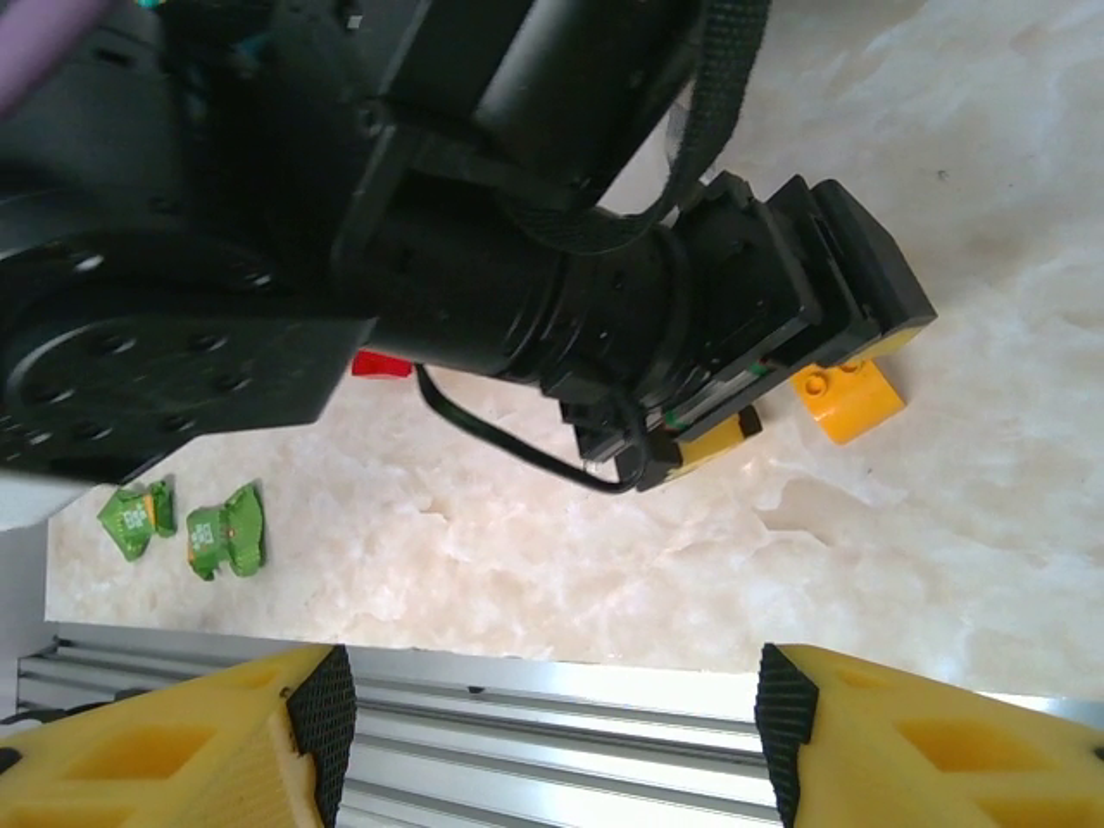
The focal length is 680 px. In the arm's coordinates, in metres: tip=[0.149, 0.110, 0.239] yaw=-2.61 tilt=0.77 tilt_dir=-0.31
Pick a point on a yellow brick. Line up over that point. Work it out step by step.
Yellow brick: pixel (849, 394)
Spot straight below the gripper: (849, 548)
Error right in the image: about 0.006 m
Error up in the image: about 0.064 m
Image right, in the arm's axes = (cos(yaw), sin(yaw)) = (cos(-2.61), sin(-2.61)) = (-0.862, -0.507)
Image up, in the arm's axes = (-sin(yaw), cos(yaw)) = (0.507, -0.862)
Move = error right * image right + error up * image up = 0.006 * (-0.862, -0.507) + 0.064 * (0.507, -0.862) = (0.027, -0.058) m
Target = tip + move = (0.149, 0.110) + (0.027, -0.058) = (0.176, 0.052) m
Length of the move = sqrt(0.027^2 + (-0.058)^2) = 0.064 m
Lined up before the move (within 0.02 m)? 0.064 >= 0.02, so no
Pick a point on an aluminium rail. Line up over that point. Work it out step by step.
Aluminium rail: pixel (568, 751)
Spot straight below the gripper: (849, 548)
Error right in the image: about -0.143 m
Error up in the image: about -0.112 m
Image right, in the arm's axes = (cos(yaw), sin(yaw)) = (cos(-2.61), sin(-2.61)) = (-0.862, -0.507)
Image up, in the arm's axes = (-sin(yaw), cos(yaw)) = (0.507, -0.862)
Move = error right * image right + error up * image up = -0.143 * (-0.862, -0.507) + (-0.112) * (0.507, -0.862) = (0.066, 0.169) m
Target = tip + move = (0.149, 0.110) + (0.066, 0.169) = (0.215, 0.279) m
Length of the move = sqrt(0.066^2 + 0.169^2) = 0.181 m
Lined up before the move (within 0.02 m)? 0.181 >= 0.02, so no
